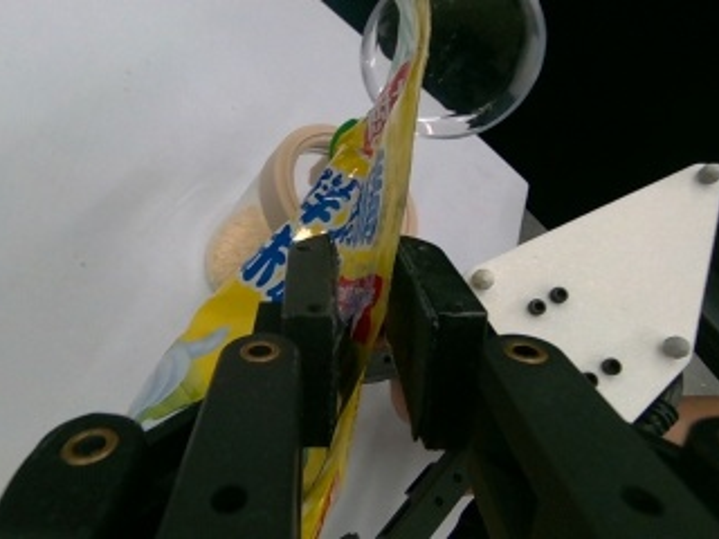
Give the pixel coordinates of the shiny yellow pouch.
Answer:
(365, 203)

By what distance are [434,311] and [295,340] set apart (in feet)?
0.075

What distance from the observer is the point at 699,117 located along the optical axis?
1050mm

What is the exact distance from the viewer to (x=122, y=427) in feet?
0.193

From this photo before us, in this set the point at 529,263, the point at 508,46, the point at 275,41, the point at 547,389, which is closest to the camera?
the point at 547,389

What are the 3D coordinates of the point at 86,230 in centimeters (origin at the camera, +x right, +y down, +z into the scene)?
(-14.2, -2.0, 24.0)

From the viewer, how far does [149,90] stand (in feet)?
0.975

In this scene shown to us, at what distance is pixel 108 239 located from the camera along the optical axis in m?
0.245

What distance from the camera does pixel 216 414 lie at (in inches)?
2.36

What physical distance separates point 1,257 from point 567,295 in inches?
9.26

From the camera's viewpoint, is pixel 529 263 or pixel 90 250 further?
pixel 90 250

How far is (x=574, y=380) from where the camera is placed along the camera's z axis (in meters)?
0.070

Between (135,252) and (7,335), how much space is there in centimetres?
7.3

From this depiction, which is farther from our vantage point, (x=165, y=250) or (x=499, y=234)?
(x=499, y=234)

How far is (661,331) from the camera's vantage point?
0.132 metres

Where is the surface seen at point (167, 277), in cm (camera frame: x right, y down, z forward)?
(-10.4, 0.4, 25.6)

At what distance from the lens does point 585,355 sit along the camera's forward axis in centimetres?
12.9

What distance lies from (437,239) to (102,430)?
0.356m
